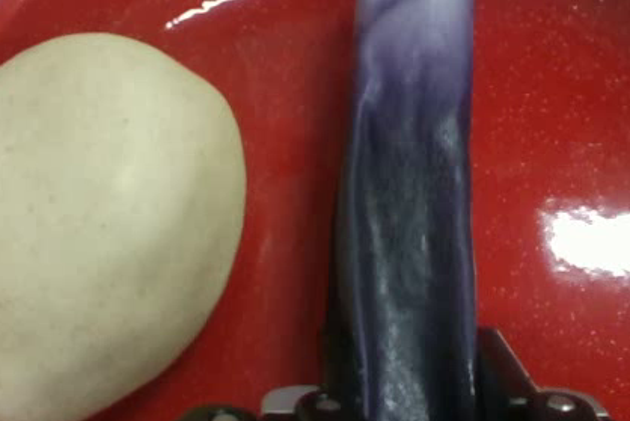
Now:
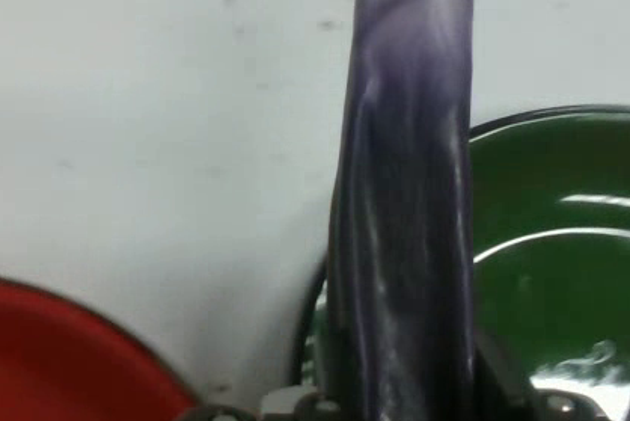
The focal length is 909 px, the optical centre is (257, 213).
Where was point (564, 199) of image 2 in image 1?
out of view
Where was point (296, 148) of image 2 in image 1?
out of view
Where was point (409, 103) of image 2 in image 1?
moved
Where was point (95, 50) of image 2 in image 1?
out of view
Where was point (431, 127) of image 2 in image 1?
moved
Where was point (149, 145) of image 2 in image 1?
out of view
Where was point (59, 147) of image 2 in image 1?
out of view
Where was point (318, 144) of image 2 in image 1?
out of view
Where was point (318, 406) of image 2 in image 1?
on the gripper
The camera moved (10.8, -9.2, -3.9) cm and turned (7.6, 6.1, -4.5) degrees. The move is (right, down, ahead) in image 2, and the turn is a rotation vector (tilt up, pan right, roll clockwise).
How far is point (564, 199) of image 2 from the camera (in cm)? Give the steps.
Match in image 1: out of view, so can't triangulate
Depth ~ 33.3 cm
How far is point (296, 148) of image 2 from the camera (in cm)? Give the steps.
Match in image 1: out of view, so can't triangulate
Depth ~ 35.5 cm
